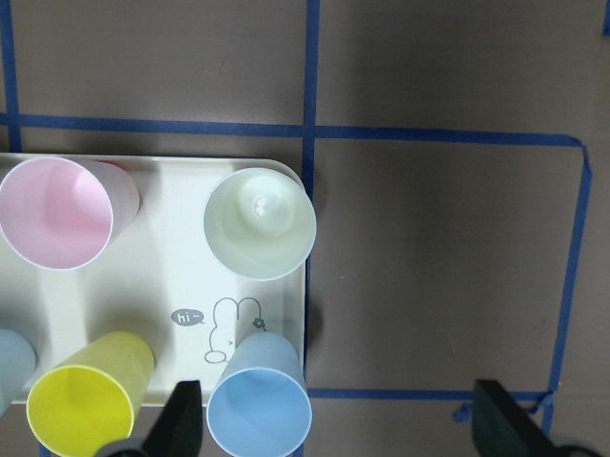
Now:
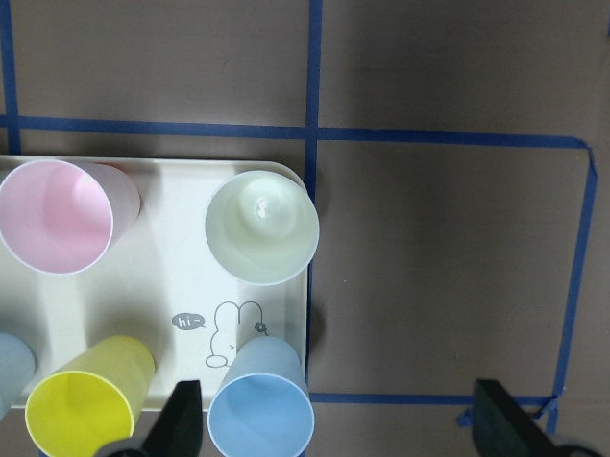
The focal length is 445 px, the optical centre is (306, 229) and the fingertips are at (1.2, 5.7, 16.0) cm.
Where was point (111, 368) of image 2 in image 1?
[112, 363]
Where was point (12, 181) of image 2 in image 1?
[12, 179]
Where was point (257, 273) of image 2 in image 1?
[256, 269]
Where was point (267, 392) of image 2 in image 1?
[265, 386]
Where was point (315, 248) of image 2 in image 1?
[313, 244]
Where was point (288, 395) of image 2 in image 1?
[286, 389]
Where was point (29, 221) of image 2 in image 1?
[29, 217]
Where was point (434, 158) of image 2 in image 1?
[431, 157]
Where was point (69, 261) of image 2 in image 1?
[69, 257]
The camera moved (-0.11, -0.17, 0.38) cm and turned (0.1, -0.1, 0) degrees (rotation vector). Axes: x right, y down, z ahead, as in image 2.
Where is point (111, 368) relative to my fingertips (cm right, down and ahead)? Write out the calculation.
In image 1: (112, 363)
Lens distortion: small
With the camera's turn undone = (112, 363) rotated by (-0.1, 0.1, 0) degrees = (113, 364)
Parallax in y = 364 - 368 = -4 px, too small to triangulate
Depth by eye: about 32.5 cm
Right of the camera = (x - centre x) * depth / focal length = (111 - 306) * 32.5 / 445 = -14.2 cm
Down from the camera = (y - centre y) * depth / focal length = (368 - 229) * 32.5 / 445 = 10.2 cm
Offset = (right, down, depth) - fingertips = (-14.2, 10.2, 32.5) - (1.2, 5.7, 16.0) = (-15.4, 4.5, 16.5) cm
Between the fingers? no
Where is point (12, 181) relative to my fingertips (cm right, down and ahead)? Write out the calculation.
In image 1: (12, 179)
Lens distortion: small
With the camera's turn undone = (12, 179) rotated by (-0.1, 0.1, 0) degrees = (13, 180)
Parallax in x = 13 - 12 = 1 px, too small to triangulate
Depth by eye: about 28.1 cm
Right of the camera = (x - centre x) * depth / focal length = (12 - 306) * 28.1 / 445 = -18.6 cm
Down from the camera = (y - centre y) * depth / focal length = (181 - 229) * 28.1 / 445 = -3.0 cm
Offset = (right, down, depth) - fingertips = (-18.6, -3.0, 28.1) - (1.2, 5.7, 16.0) = (-19.8, -8.7, 12.1) cm
Between the fingers? no
